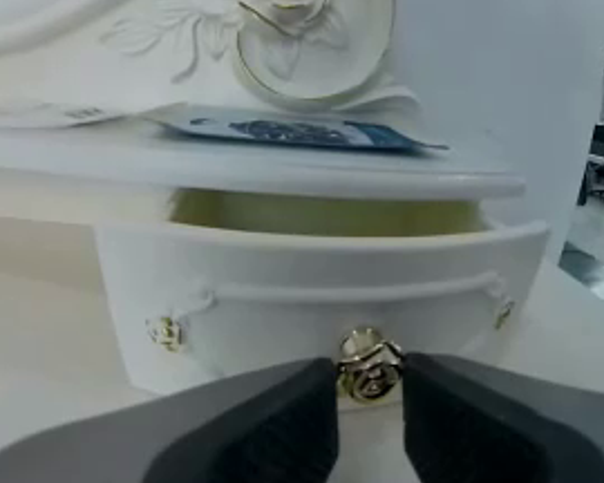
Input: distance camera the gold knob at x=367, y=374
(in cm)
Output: 11
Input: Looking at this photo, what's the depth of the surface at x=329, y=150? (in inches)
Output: 6
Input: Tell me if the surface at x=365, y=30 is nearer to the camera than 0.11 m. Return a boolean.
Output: False
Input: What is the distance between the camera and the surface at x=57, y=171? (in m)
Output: 0.12
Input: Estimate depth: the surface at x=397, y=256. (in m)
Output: 0.11
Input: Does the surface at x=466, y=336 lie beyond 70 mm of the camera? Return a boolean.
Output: True
